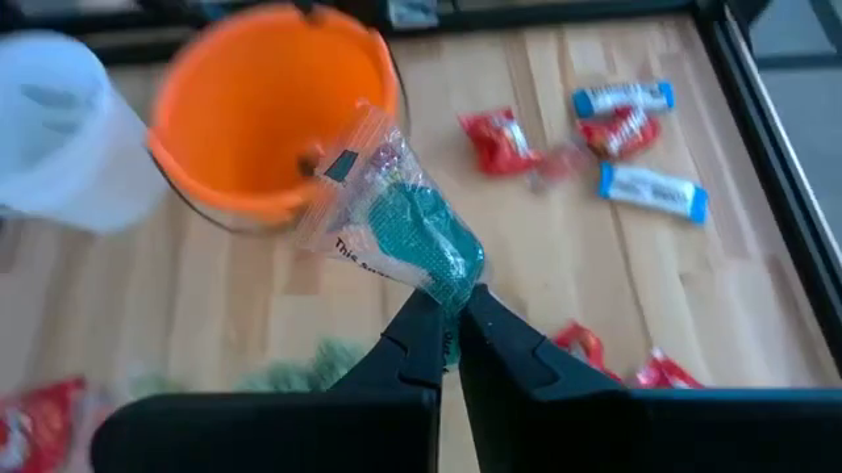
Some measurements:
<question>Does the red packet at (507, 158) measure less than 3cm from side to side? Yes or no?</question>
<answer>No.</answer>
